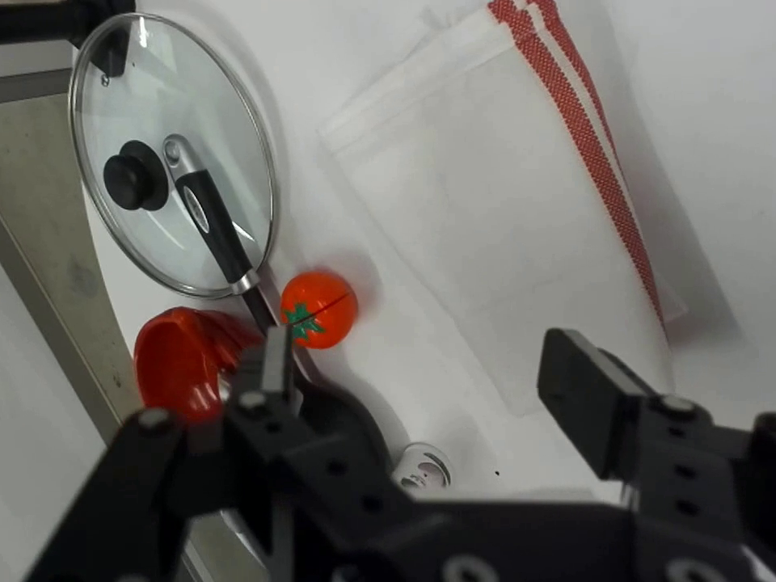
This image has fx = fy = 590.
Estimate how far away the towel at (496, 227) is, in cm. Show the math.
Physical size ≈ 13.5 cm
Endpoints: (405, 261), (624, 180)
Size in the image = √((624 − 405)² + (261 − 180)²) = 233 px
Depth = focal length × physical size / size in the image = 590 × 13.5 / 233 = 34.2 cm
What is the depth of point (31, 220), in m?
2.302
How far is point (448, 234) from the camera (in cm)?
36.6
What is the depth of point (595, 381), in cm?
13.8
